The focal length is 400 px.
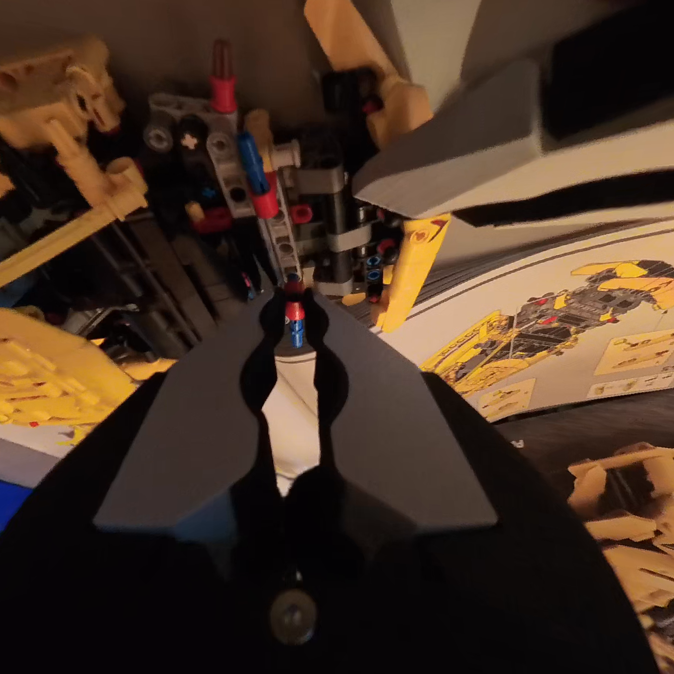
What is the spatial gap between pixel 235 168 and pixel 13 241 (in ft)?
0.270

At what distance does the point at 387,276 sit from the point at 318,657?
0.442 feet

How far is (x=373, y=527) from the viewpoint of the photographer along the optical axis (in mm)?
68

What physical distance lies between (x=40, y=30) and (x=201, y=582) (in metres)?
0.138

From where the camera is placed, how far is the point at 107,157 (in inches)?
4.25

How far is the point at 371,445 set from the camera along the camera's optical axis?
7.8cm

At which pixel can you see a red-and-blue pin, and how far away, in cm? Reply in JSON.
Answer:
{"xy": [294, 316], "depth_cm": 14.1}

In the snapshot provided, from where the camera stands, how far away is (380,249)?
0.477ft

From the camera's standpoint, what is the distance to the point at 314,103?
0.125 meters

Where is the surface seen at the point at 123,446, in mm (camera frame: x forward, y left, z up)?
(73, 41, -21)

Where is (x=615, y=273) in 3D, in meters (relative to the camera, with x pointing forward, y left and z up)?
(0.208, -0.132, 0.030)

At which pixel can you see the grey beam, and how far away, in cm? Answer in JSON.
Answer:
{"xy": [283, 240], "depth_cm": 13.6}

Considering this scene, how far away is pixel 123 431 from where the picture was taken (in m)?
0.076

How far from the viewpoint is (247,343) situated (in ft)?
0.340

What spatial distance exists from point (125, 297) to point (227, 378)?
0.061m

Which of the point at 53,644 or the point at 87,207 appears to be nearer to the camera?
the point at 53,644

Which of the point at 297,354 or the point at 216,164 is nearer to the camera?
the point at 216,164

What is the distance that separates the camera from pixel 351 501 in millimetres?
69

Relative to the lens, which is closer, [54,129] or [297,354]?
[54,129]
